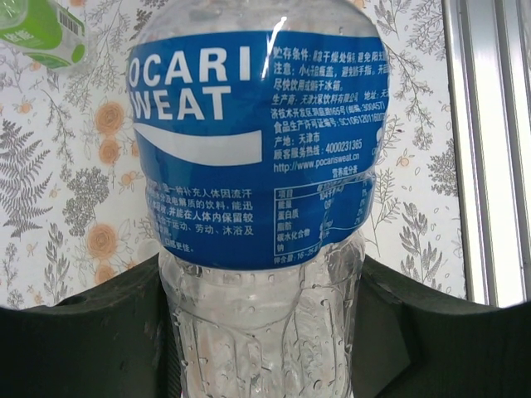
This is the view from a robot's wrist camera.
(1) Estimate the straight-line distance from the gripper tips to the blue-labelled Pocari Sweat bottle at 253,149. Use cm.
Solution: 9.2 cm
